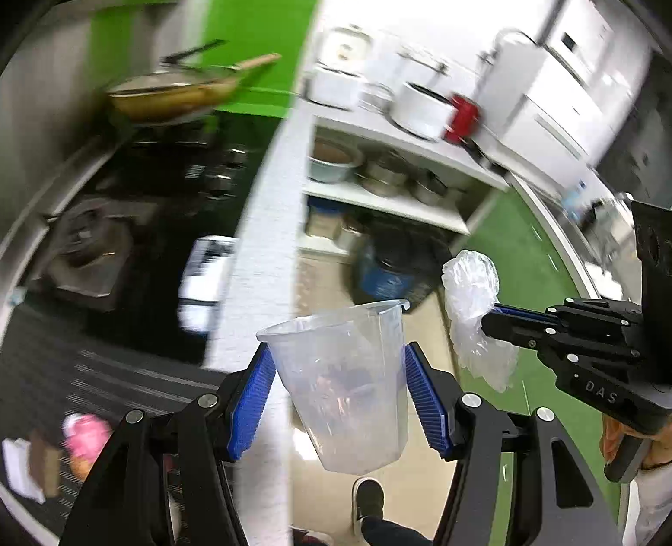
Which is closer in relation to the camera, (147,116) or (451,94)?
(147,116)

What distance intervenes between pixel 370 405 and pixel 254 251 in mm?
314

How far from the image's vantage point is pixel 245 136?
1.840 ft

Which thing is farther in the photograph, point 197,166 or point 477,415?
point 197,166

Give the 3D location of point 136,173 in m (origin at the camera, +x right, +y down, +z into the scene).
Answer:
(-0.400, -0.204, 0.394)

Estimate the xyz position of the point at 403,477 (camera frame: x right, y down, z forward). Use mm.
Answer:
(275, 830, 814)

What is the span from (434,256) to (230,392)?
1.140 metres

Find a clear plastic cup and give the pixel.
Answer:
[343, 379]

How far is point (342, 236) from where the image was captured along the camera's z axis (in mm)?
1327

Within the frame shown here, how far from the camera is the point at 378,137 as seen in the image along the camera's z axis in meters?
0.840

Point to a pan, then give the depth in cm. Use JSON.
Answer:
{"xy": [173, 94], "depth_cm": 33.8}

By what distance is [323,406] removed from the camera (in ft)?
0.273

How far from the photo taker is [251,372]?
8.9 centimetres

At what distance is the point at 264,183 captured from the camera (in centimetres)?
46.1

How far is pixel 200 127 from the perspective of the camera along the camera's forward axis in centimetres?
53.4

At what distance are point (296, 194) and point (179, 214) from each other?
0.210m

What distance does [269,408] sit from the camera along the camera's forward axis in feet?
0.795

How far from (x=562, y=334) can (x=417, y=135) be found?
1008 millimetres
